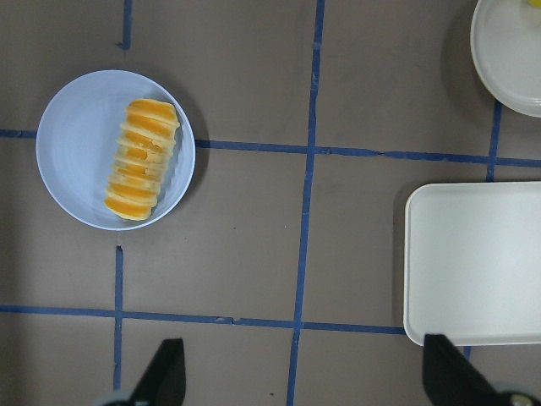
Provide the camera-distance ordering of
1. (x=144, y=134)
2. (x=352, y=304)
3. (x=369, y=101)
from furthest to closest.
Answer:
(x=352, y=304), (x=369, y=101), (x=144, y=134)

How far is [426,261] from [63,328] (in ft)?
1.648

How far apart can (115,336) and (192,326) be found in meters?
0.108

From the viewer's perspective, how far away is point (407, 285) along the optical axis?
524mm

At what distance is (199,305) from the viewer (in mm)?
535

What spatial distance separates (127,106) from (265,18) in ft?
0.660

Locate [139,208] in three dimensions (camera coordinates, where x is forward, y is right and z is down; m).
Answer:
(0.478, -0.161, 0.005)

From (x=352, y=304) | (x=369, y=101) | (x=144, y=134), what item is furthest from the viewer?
(x=352, y=304)

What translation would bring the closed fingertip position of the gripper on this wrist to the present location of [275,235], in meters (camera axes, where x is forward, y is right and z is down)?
(0.363, -0.007, -0.016)

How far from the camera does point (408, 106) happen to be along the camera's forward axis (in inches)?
19.73

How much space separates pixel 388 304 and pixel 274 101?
0.312m

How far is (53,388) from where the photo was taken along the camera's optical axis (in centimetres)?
55.1

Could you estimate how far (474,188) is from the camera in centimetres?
51.0

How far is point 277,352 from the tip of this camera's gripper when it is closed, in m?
0.410

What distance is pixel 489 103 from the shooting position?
500 mm

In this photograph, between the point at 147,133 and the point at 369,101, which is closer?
the point at 147,133

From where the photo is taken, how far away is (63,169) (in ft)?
1.675

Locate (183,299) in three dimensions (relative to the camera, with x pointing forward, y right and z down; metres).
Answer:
(0.535, -0.120, 0.129)

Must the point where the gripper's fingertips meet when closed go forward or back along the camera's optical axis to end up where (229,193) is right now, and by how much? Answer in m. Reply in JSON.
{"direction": "forward", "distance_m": 0.357}

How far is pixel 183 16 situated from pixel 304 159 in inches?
9.22

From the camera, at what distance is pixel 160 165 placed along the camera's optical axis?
480 millimetres

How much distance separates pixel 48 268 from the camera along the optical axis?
0.533 meters

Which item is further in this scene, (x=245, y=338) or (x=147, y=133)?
(x=245, y=338)

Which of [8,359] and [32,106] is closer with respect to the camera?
[32,106]

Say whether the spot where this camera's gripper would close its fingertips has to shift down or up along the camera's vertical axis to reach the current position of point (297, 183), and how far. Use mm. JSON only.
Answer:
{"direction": "up", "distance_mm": 86}

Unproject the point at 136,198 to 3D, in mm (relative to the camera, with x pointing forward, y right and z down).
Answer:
(472, -162, -7)

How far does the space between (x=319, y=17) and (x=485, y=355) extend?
0.502 m
